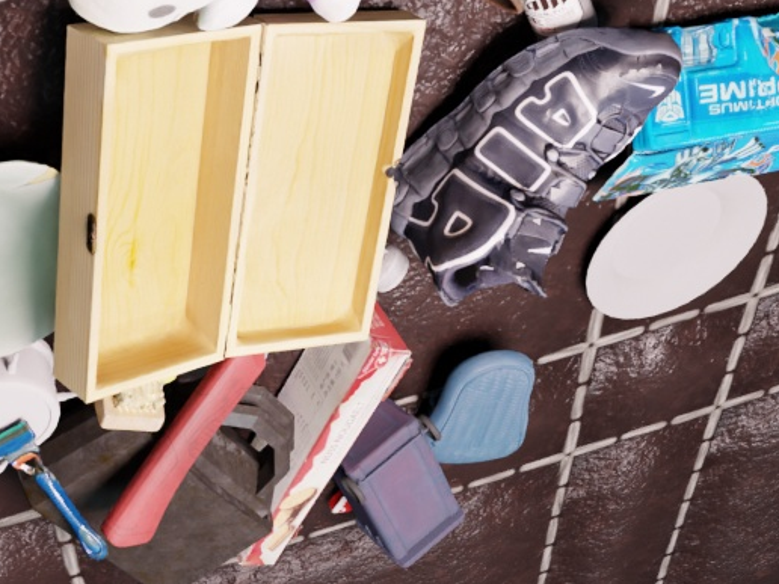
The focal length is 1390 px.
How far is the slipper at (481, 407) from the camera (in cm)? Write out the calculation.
Opposite edges: (481, 352), (481, 462)
True size parallel to the image plane ≈ 10.2 cm
Apparent size = 462 − 352 = 110 px
Distance from the camera = focal length × true size / apparent size = 1390 × 10.2 / 110 = 128.9 cm
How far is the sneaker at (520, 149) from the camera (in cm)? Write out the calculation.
Opposite edges: (624, 29), (447, 304)
True size parallel to the image plane ≈ 23.3 cm
Apparent size = √((624 − 447)² + (304 − 29)²) = 327 px
Distance from the camera = focal length × true size / apparent size = 1390 × 23.3 / 327 = 99.0 cm
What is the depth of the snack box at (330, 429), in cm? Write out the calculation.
Opposite edges: (394, 328), (238, 562)
True size parallel to the image plane ≈ 24.7 cm
Apparent size = √((394 − 238)² + (562 − 328)²) = 281 px
Distance from the camera = focal length × true size / apparent size = 1390 × 24.7 / 281 = 122.2 cm
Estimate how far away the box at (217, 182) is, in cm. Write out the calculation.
Opposite edges: (91, 25), (91, 402)
True size parallel to the image plane ≈ 25.7 cm
Apparent size = 402 − 25 = 377 px
Distance from the camera = focal length × true size / apparent size = 1390 × 25.7 / 377 = 94.8 cm
